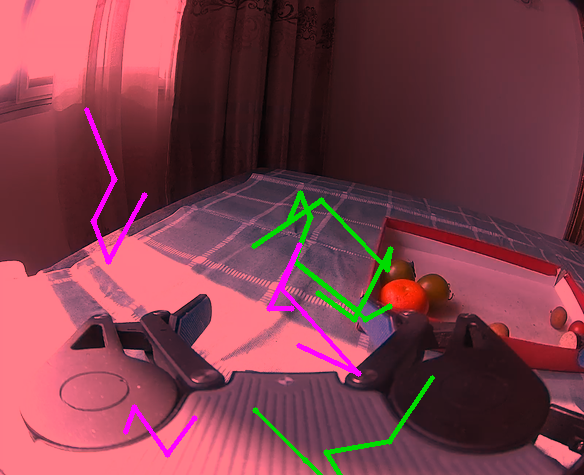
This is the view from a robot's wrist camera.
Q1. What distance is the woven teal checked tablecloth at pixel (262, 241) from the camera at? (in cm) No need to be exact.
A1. 33 centimeters

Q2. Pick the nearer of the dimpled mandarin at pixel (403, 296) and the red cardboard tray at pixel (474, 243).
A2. The dimpled mandarin

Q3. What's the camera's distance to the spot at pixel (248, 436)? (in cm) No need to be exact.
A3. 4 centimeters

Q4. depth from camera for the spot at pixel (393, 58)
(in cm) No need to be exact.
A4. 98 centimeters

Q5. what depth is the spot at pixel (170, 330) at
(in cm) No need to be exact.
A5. 9 centimeters

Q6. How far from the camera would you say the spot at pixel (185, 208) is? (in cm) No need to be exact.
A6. 39 centimeters

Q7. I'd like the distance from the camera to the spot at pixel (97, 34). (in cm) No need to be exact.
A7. 42 centimeters

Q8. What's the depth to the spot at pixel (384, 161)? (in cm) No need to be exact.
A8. 118 centimeters

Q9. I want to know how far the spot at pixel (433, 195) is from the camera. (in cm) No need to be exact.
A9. 110 centimeters

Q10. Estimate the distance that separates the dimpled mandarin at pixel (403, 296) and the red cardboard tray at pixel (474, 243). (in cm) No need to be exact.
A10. 20 centimeters

